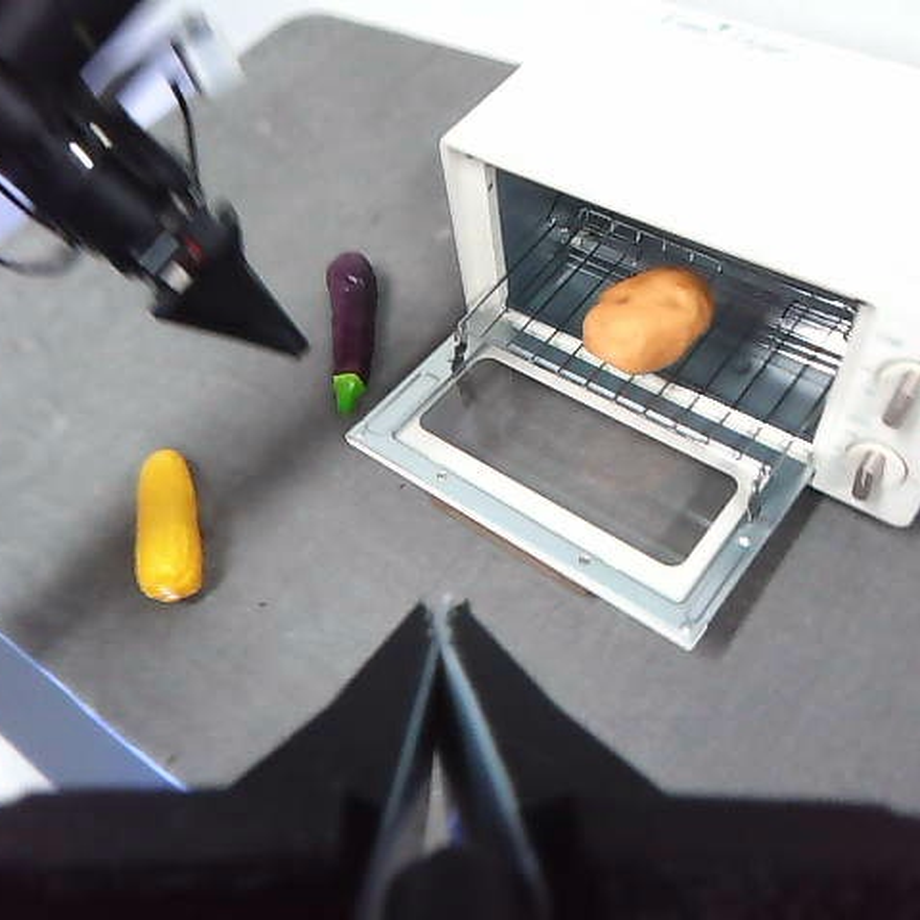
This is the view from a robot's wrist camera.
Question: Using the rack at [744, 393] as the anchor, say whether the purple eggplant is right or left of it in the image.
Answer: Left

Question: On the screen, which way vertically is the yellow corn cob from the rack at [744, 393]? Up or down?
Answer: Down

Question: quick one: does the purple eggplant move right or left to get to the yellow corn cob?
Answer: Left

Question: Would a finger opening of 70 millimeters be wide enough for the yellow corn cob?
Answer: Yes

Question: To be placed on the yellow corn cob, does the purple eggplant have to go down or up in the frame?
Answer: Down

